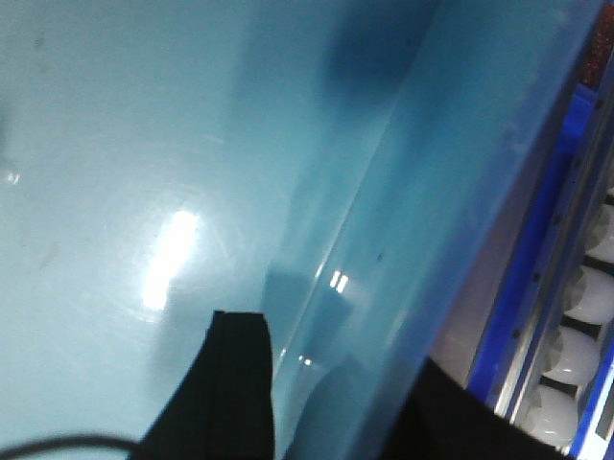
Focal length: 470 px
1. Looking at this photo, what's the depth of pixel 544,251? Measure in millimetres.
Approx. 238 mm.
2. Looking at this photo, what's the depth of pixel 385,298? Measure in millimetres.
Approx. 137 mm.
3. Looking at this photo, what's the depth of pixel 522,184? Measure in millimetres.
Approx. 238 mm.
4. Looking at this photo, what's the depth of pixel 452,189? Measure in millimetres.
Approx. 121 mm.
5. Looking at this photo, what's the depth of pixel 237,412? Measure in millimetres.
Approx. 76 mm.
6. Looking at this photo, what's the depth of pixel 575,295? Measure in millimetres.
Approx. 238 mm.
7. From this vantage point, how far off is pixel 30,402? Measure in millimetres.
Approx. 167 mm.
